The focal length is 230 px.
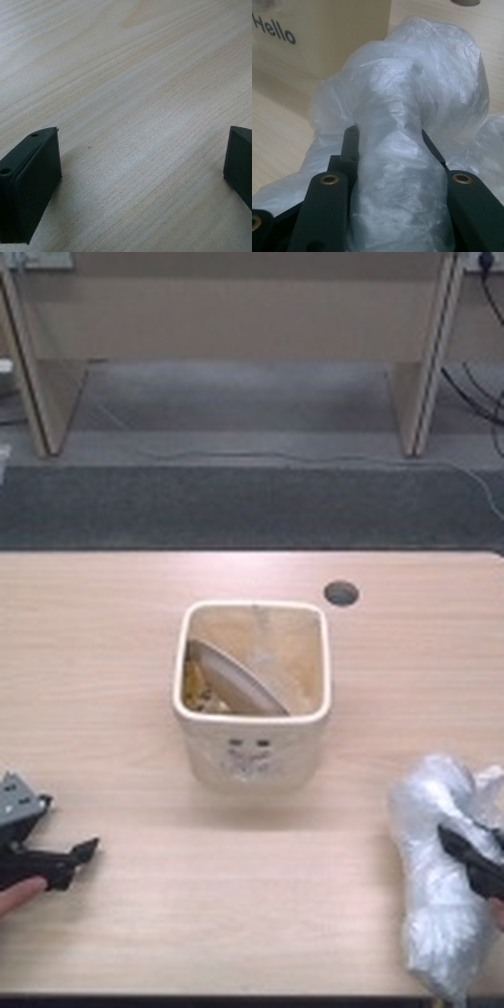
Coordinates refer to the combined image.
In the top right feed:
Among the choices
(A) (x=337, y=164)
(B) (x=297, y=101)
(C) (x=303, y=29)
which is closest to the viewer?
(A) (x=337, y=164)

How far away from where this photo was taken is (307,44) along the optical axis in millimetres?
225

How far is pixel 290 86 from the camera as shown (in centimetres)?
25.0

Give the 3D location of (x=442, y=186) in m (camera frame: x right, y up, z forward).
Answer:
(0.020, -0.019, 0.074)

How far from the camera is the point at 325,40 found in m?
0.22

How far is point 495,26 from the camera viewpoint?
1.134 ft

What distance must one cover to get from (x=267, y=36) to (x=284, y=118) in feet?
0.35

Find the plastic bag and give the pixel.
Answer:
(412, 121)

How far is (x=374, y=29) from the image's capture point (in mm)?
276

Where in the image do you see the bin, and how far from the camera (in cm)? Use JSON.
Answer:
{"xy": [322, 32], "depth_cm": 21.4}

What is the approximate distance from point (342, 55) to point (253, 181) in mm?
155

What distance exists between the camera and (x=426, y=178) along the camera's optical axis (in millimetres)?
73

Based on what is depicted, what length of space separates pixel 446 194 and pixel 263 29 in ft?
0.88

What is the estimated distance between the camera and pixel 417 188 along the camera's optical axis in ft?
0.23

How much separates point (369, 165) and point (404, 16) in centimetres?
34.0

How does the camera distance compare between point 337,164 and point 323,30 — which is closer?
point 337,164

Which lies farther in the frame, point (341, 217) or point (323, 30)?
point (323, 30)

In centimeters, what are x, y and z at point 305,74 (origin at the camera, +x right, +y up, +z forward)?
(-8.5, 6.0, 26.3)

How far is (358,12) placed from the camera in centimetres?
23.3
